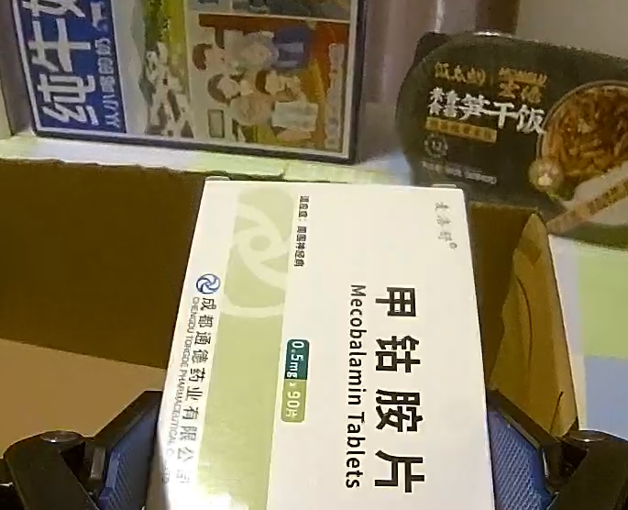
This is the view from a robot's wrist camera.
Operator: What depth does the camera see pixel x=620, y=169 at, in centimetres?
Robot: It's roughly 41.7 centimetres from the lens.
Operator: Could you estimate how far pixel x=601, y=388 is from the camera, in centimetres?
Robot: The depth is 34.9 centimetres.
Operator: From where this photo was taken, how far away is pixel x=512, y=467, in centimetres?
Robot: 11.2 centimetres.
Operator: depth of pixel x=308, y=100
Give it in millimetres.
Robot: Estimated at 486 millimetres.
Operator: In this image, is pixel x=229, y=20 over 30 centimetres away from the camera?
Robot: yes
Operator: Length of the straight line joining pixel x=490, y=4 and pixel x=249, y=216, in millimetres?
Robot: Roughly 1284 millimetres in a straight line.
